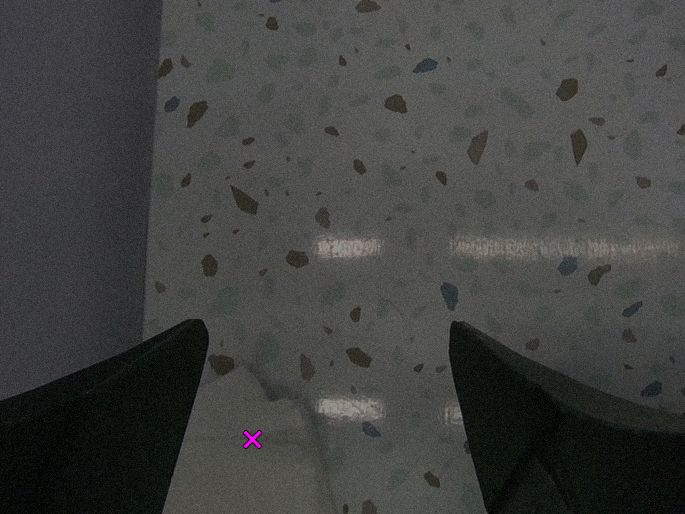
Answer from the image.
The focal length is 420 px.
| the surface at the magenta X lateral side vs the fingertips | Left. |
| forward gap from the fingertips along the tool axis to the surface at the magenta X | 25 mm. |
